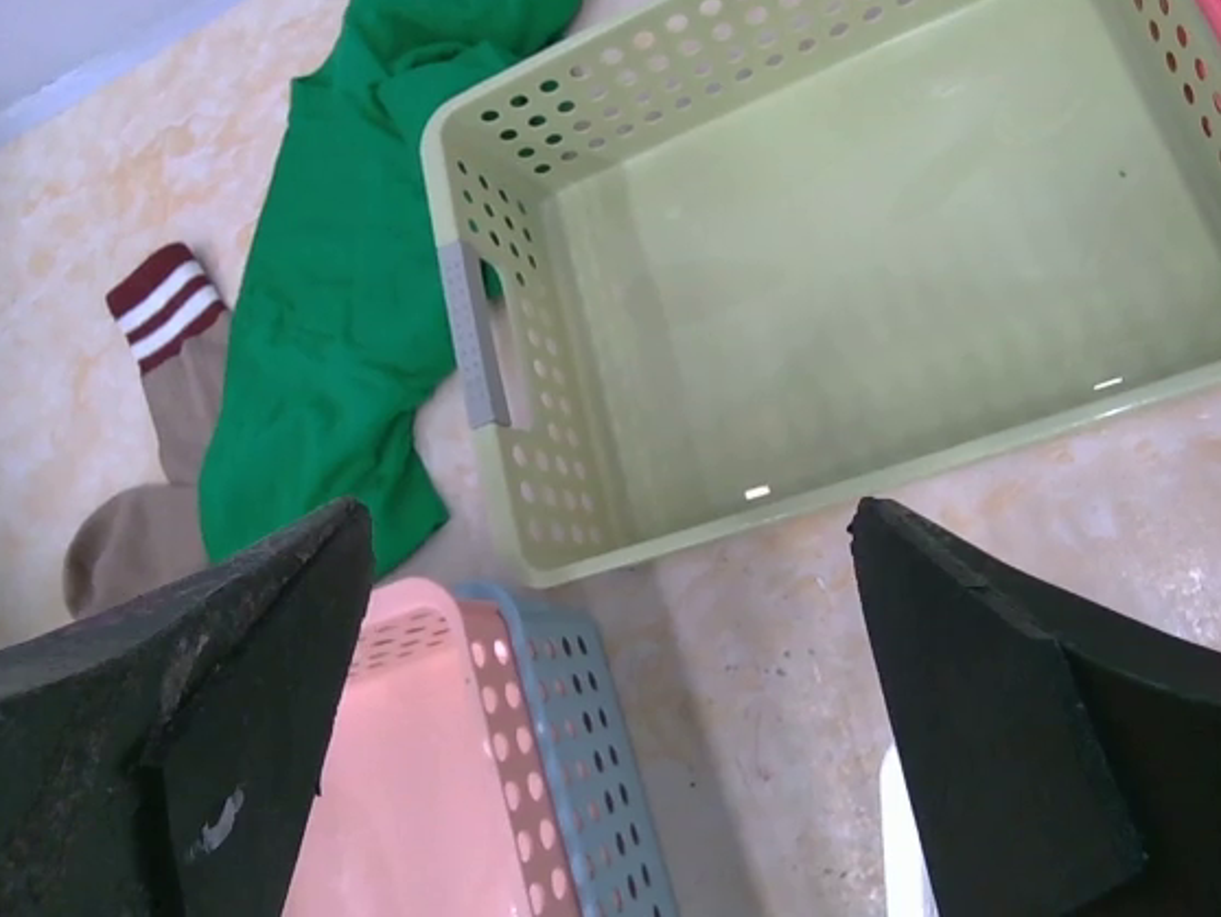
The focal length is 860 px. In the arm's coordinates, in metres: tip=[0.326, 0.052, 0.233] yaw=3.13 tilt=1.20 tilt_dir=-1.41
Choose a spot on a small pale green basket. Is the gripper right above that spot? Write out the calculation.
Small pale green basket: at (928, 193)
Going straight down, the gripper lands at: (838, 593)
Error right in the image: about 0.050 m
Error up in the image: about 0.161 m
Image right, in the arm's axes = (cos(yaw), sin(yaw)) = (cos(3.13), sin(3.13)) = (-1.000, 0.012)
Image up, in the arm's axes = (-sin(yaw), cos(yaw)) = (-0.012, -1.000)
Move = error right * image right + error up * image up = 0.050 * (-1.000, 0.012) + 0.161 * (-0.012, -1.000) = (-0.052, -0.160) m
Goal = tip + move = (0.326, 0.052) + (-0.052, -0.160) = (0.274, -0.108) m
Distance to move = sqrt((-0.052)^2 + (-0.160)^2) = 0.168 m
Lined up (within 0.02 m)? 0.168 >= 0.02, so no
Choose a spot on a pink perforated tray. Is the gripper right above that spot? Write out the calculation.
Pink perforated tray: at (432, 819)
Going straight down, the gripper lands at: (838, 593)
Error right in the image: about -0.166 m
Error up in the image: about -0.090 m
Image right, in the arm's axes = (cos(yaw), sin(yaw)) = (cos(3.13), sin(3.13)) = (-1.000, 0.012)
Image up, in the arm's axes = (-sin(yaw), cos(yaw)) = (-0.012, -1.000)
Move = error right * image right + error up * image up = -0.166 * (-1.000, 0.012) + (-0.090) * (-0.012, -1.000) = (0.167, 0.088) m
Goal = tip + move = (0.326, 0.052) + (0.167, 0.088) = (0.493, 0.140) m
Distance to move = sqrt(0.167^2 + 0.088^2) = 0.189 m
Lined up (within 0.02 m)? 0.189 >= 0.02, so no
